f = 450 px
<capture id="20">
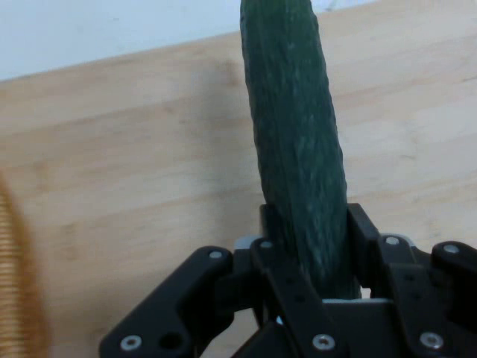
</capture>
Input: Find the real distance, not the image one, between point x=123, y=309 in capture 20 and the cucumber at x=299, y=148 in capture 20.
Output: 6.1 in
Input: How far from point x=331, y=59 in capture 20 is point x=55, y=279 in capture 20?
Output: 9.2 in
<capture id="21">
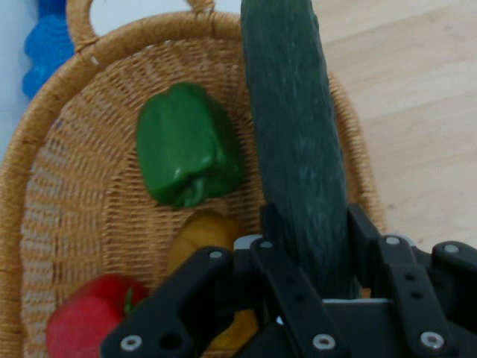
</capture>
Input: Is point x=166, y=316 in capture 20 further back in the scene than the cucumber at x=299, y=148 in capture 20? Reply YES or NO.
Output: NO
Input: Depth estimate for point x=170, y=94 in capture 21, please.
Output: 13.2 in
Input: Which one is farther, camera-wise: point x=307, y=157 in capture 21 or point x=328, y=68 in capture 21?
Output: Point x=328, y=68 in capture 21
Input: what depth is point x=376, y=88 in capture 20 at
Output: 12.3 in
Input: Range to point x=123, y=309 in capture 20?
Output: 10.4 in
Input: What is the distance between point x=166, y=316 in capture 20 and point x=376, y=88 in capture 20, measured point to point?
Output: 9.8 in
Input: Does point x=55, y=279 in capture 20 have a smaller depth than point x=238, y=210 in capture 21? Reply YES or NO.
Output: YES
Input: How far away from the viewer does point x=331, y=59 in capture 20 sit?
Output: 12.7 in
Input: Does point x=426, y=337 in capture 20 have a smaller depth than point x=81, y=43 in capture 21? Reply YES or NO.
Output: YES
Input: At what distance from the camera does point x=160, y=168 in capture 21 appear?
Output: 12.5 in
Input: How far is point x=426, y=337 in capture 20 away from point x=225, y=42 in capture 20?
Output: 10.9 in
